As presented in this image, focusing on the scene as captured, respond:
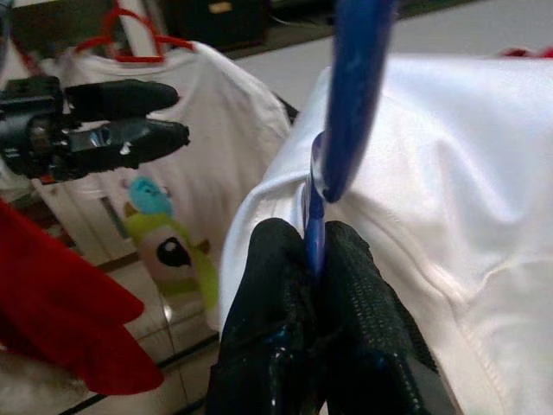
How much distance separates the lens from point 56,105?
0.24 metres

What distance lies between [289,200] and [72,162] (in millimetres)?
188

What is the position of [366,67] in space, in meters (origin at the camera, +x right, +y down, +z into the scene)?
(0.016, -0.024, 0.062)

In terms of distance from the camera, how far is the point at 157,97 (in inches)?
11.22

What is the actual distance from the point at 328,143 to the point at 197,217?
59.4 cm

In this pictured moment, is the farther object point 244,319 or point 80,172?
point 80,172

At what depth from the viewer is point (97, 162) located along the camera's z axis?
0.24 metres

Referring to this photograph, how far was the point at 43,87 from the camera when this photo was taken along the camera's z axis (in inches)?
9.35

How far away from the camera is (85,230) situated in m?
0.89

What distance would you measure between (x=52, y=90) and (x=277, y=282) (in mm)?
249

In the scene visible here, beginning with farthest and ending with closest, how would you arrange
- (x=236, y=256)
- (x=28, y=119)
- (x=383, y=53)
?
(x=28, y=119) → (x=236, y=256) → (x=383, y=53)

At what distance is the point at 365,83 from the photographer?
64mm

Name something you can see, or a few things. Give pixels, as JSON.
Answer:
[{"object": "red hanger", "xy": [130, 26]}, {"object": "white T-shirt", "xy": [215, 147]}]

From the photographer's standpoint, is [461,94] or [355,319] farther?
[461,94]

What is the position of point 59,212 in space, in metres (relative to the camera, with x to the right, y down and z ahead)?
(-0.530, 0.022, 0.846)

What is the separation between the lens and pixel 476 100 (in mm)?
142

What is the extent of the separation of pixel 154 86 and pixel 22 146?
4.12 inches

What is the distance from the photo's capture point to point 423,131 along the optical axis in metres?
0.14
